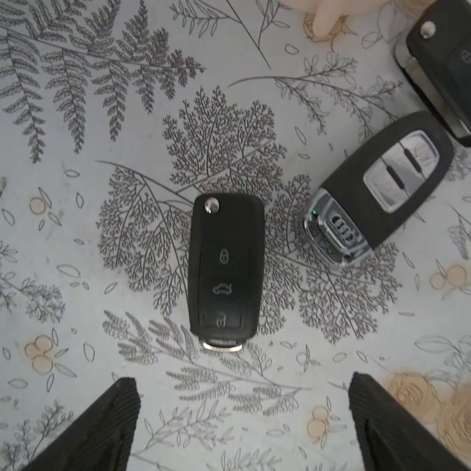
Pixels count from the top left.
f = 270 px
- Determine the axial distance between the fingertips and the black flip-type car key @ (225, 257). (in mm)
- 38mm more.
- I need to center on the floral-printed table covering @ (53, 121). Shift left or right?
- I'm going with left.
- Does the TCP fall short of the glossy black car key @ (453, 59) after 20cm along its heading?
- no
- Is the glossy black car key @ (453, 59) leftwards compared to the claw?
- no
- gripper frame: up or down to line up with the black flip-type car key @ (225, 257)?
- Move the gripper up.
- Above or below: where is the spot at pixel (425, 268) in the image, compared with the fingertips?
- In the image, the spot at pixel (425, 268) is above the fingertips.
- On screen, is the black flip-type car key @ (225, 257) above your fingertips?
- Yes.
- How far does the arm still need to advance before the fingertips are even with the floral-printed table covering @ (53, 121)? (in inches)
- 2.8in ahead.
